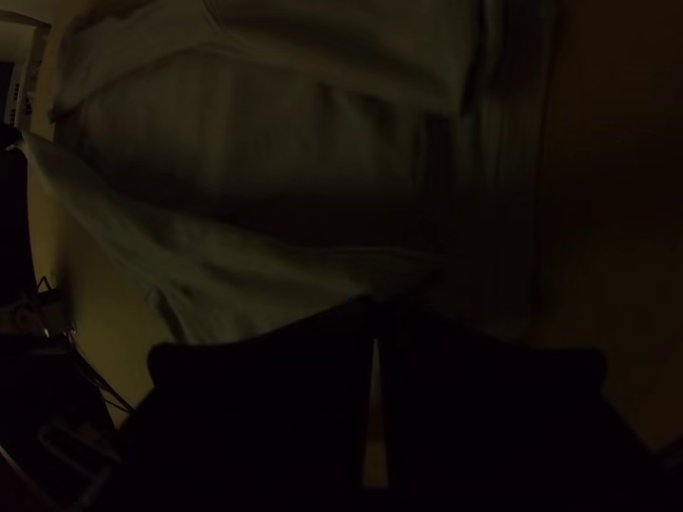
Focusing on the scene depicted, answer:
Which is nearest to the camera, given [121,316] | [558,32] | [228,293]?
[558,32]

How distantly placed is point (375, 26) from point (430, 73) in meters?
0.04

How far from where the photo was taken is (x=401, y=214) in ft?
0.49

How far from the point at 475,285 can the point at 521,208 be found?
4.3 cm

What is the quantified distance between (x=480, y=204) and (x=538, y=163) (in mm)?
35

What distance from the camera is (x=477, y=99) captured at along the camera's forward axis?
0.13 m

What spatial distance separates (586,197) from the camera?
0.12 m

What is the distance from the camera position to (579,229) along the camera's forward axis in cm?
12.6

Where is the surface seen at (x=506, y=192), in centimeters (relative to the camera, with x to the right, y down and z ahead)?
(7.6, -2.8, 13.6)

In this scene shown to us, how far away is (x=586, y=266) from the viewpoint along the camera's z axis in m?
0.13

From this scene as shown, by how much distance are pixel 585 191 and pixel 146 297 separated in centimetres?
29.0

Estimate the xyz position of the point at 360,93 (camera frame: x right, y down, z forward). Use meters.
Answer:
(0.007, -0.072, 0.131)

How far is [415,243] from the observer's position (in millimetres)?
142

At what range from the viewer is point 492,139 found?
0.432 ft

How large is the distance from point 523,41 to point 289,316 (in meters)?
0.18

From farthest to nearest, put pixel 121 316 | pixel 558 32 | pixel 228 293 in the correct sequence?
pixel 121 316
pixel 228 293
pixel 558 32

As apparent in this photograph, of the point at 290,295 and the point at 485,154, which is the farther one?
the point at 290,295

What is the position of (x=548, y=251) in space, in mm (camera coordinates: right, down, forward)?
(99, 0, 135)

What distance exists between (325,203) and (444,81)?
0.08 metres

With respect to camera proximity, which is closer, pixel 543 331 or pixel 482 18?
pixel 482 18

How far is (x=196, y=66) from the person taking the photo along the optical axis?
183mm

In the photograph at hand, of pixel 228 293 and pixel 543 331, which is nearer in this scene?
pixel 543 331

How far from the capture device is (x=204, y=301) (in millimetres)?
192
